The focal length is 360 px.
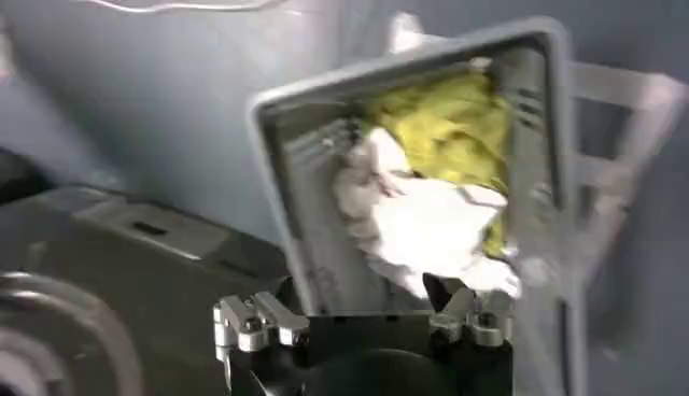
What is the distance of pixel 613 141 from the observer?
1.577 ft

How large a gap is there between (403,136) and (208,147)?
0.46m

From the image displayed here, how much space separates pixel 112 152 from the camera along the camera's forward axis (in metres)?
0.89

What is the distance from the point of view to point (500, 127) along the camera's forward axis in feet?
1.47

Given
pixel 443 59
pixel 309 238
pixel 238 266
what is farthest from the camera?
pixel 238 266

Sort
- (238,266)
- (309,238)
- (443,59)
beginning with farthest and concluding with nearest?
(238,266) → (309,238) → (443,59)

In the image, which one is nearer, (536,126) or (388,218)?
(536,126)

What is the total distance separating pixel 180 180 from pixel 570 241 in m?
0.78

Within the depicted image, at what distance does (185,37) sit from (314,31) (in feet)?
0.93

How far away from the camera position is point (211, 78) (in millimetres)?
696

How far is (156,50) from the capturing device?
2.358ft

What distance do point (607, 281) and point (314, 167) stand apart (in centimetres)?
48.8

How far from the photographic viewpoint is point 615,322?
571 millimetres

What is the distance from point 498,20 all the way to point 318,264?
0.41m

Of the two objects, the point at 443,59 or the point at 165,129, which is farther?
the point at 165,129

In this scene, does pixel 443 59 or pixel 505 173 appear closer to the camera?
pixel 443 59

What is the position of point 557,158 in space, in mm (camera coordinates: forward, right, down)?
(315, 189, -39)

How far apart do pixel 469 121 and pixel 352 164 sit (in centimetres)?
19.7

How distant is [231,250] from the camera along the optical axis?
2.402ft

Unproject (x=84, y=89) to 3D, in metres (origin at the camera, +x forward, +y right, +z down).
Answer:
(0.842, -0.624, -0.270)

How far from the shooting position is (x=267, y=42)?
62.5 cm

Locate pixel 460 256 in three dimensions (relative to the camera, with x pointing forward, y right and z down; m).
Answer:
(0.555, 0.179, 0.084)

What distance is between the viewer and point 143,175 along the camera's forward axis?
2.867ft
